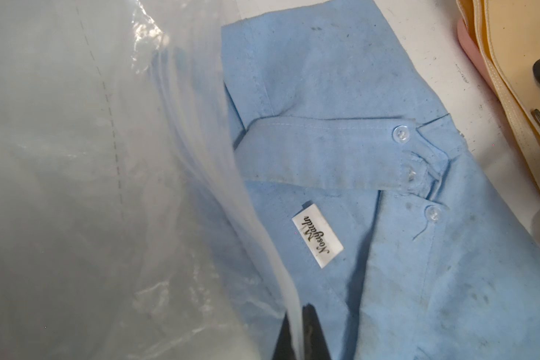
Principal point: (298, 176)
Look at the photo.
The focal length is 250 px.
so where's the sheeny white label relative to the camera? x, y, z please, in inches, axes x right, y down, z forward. (0.5, 1.4, 5.8)
